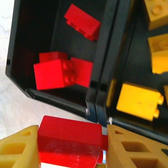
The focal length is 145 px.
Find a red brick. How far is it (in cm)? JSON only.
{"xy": [70, 135], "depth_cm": 8.4}
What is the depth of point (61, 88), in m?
0.232
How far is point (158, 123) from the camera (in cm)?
16.5
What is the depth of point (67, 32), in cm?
22.5
